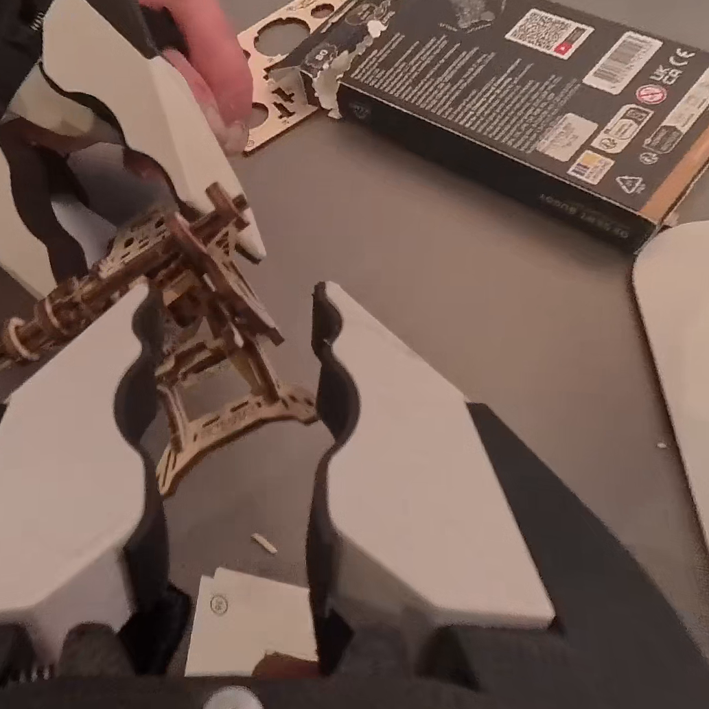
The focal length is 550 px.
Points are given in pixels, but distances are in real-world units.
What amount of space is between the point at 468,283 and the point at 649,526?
113 millimetres

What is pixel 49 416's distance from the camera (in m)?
0.08

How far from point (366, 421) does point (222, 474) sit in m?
0.15

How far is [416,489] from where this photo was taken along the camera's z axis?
8.1 cm

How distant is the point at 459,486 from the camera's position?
0.08 metres

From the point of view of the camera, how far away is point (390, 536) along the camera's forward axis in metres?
0.07

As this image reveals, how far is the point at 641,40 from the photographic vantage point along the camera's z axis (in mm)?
279

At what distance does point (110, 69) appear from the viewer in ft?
0.49

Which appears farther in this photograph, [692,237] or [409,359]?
[692,237]

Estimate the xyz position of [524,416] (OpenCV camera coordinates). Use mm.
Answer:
(63, 24, 236)

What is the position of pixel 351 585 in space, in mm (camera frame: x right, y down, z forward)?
(-1, 29, 73)

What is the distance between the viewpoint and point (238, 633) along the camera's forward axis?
0.607ft

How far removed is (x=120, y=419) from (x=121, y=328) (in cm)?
2.6

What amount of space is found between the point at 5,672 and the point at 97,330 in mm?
65

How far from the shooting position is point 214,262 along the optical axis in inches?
5.49

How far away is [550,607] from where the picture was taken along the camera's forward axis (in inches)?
2.75

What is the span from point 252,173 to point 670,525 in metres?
0.24

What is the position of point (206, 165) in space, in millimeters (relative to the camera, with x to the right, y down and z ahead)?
(-43, -55, 153)

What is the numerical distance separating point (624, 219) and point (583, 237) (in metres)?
0.02
